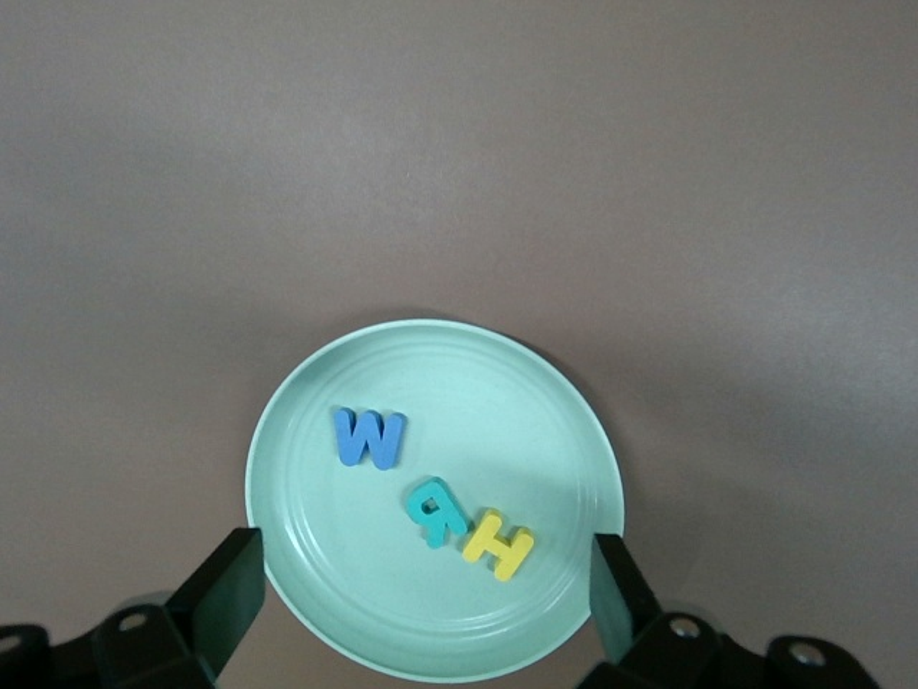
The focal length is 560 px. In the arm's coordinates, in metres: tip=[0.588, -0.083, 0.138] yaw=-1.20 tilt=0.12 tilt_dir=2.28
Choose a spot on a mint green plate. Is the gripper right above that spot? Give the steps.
Mint green plate: pixel (498, 427)
Spot straight below the gripper: (473, 432)
Gap right in the image ~ 0.014 m
Gap up in the image ~ 0.003 m
Image right, in the arm's axes = (cos(yaw), sin(yaw)) = (cos(-1.20), sin(-1.20)) = (0.362, -0.932)
Image up, in the arm's axes = (-sin(yaw), cos(yaw)) = (0.932, 0.362)
Move = gap right * image right + gap up * image up = 0.014 * (0.362, -0.932) + 0.003 * (0.932, 0.362) = (0.008, -0.012) m
Target = tip + move = (0.588, -0.083) + (0.008, -0.012) = (0.596, -0.095) m
Distance to move = sqrt(0.008**2 + (-0.012)**2) = 0.014 m
Lined up (within 0.02 m)? 0.014 < 0.02, so yes
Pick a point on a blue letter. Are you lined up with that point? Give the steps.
Blue letter: pixel (362, 434)
Spot straight below the gripper: (473, 432)
Gap right in the image ~ -0.060 m
Gap up in the image ~ 0.000 m
Image right, in the arm's axes = (cos(yaw), sin(yaw)) = (cos(-1.20), sin(-1.20)) = (0.362, -0.932)
Image up, in the arm's axes = (-sin(yaw), cos(yaw)) = (0.932, 0.362)
Move = gap right * image right + gap up * image up = -0.060 * (0.362, -0.932) + 0.000 * (0.932, 0.362) = (-0.022, 0.056) m
Target = tip + move = (0.588, -0.083) + (-0.022, 0.056) = (0.566, -0.027) m
Distance to move = sqrt((-0.022)**2 + 0.056**2) = 0.060 m
Lined up (within 0.02 m)? 0.060 >= 0.02, so no
